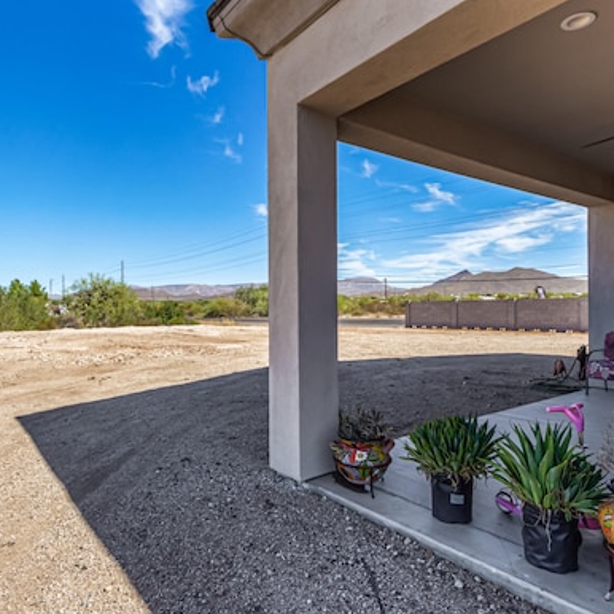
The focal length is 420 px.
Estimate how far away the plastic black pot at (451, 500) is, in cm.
201.2
